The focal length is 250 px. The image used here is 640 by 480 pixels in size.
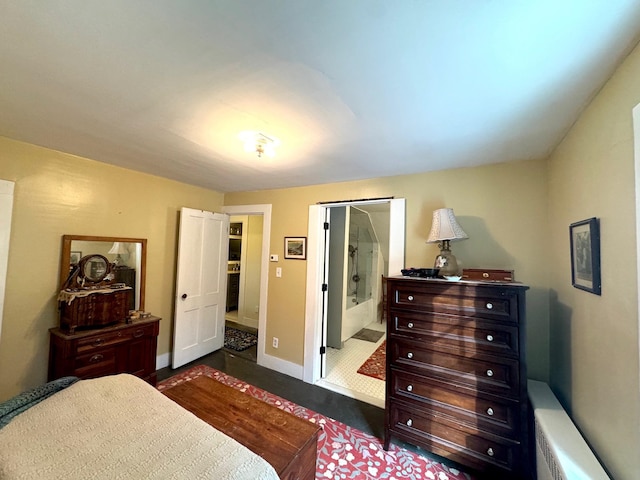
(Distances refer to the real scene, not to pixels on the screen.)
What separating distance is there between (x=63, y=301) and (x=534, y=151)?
4.24 m

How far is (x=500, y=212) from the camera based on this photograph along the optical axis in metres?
2.16

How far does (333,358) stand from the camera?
3609 millimetres

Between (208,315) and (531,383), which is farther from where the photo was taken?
(208,315)

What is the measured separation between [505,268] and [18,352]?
4.23 metres

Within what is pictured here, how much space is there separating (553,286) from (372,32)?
2.19 m

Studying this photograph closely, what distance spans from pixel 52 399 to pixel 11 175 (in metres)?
1.97

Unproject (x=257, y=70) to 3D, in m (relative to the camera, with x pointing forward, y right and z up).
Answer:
(1.15, -0.29, 0.78)

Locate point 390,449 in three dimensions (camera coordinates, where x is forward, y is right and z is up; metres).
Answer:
(1.98, 0.56, -1.66)

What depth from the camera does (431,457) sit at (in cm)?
191

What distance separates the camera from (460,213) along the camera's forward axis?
2.31m

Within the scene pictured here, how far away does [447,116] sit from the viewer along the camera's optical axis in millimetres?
1491

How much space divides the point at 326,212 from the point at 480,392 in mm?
2235

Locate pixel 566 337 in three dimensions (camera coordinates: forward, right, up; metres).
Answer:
(1.66, 1.64, -0.65)

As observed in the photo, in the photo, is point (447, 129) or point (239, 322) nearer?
point (447, 129)

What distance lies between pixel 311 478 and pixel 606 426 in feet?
4.73

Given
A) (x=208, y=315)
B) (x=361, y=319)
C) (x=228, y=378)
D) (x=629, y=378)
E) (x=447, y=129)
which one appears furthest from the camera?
(x=361, y=319)

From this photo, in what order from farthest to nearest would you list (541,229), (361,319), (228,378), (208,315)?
(361,319), (208,315), (228,378), (541,229)

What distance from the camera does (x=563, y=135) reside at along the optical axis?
5.48 feet

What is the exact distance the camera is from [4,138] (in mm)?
2031

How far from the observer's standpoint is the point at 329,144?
1.91 metres

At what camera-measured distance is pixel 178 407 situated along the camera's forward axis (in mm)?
1327
